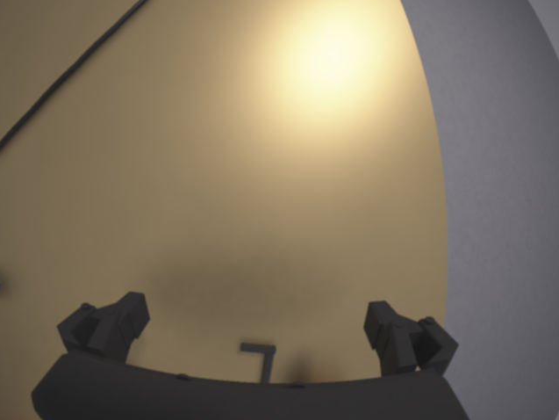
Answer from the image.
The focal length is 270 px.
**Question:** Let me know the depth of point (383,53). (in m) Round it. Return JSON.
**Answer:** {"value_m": 0.19}

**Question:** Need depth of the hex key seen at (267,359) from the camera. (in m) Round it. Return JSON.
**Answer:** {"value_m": 0.15}

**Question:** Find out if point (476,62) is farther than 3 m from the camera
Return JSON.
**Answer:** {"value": false}

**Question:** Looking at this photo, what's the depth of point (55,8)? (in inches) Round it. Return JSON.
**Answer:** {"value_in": 6}

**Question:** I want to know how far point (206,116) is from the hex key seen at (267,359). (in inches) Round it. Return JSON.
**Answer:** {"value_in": 6}

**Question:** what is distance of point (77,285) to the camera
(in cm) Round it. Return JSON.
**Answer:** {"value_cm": 14}

